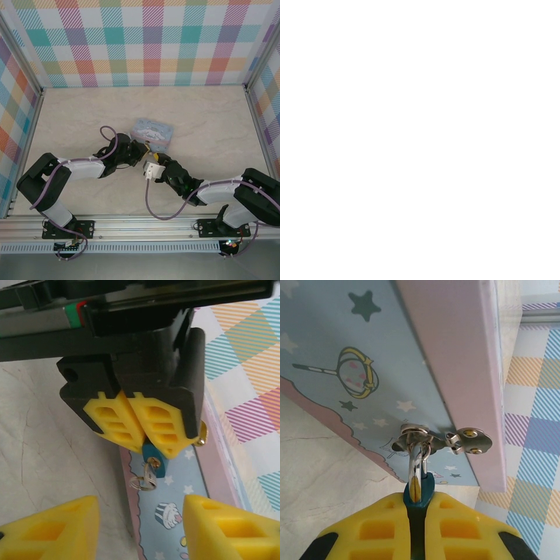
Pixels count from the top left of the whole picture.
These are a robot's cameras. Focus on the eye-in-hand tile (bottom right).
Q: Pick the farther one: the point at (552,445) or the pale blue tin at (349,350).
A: point at (552,445)
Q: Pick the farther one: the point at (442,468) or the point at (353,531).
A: point at (442,468)
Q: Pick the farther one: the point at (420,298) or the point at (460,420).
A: point at (460,420)
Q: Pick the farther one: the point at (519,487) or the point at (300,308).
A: point at (519,487)
